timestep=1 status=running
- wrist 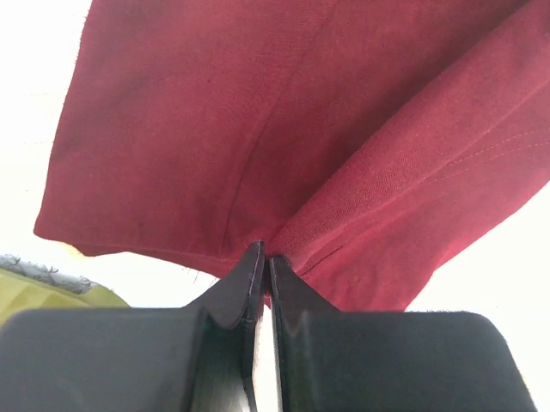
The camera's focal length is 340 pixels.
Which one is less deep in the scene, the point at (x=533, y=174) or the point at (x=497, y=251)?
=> the point at (x=533, y=174)
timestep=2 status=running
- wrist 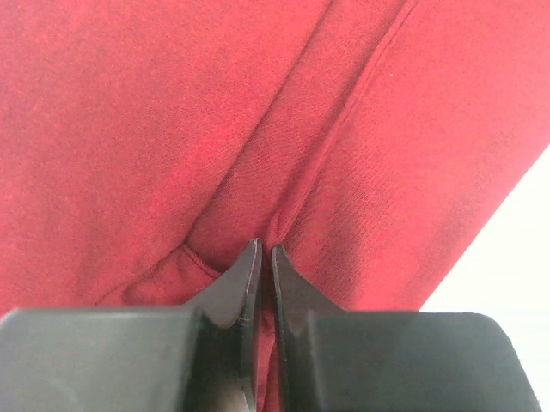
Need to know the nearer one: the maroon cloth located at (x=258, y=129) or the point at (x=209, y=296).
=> the point at (x=209, y=296)
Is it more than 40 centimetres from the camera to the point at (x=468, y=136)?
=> no
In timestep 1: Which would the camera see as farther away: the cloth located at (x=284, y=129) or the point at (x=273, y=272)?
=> the cloth located at (x=284, y=129)
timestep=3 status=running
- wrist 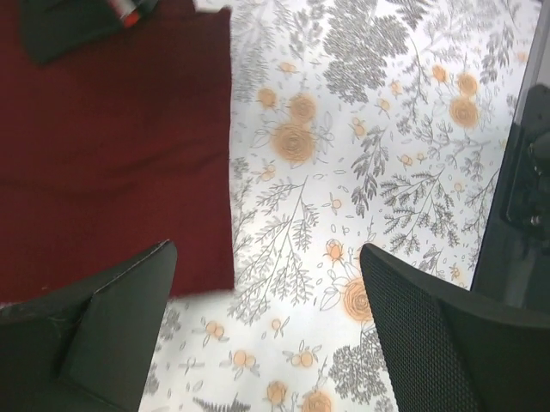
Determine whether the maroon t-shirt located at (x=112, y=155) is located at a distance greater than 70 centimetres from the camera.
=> no
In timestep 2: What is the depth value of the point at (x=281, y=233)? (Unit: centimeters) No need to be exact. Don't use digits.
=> fifteen centimetres
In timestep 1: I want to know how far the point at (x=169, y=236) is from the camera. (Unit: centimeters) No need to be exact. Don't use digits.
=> twenty-one centimetres
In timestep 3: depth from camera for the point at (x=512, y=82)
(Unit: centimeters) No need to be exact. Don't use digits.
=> forty-three centimetres
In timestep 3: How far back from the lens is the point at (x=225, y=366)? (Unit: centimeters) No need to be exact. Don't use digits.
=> twenty-nine centimetres
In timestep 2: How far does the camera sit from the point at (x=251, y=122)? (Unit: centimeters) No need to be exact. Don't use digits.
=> fourteen centimetres
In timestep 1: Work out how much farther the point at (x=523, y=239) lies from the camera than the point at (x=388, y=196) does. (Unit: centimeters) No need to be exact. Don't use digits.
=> six centimetres
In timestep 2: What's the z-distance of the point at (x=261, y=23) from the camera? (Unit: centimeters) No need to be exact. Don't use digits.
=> thirteen centimetres
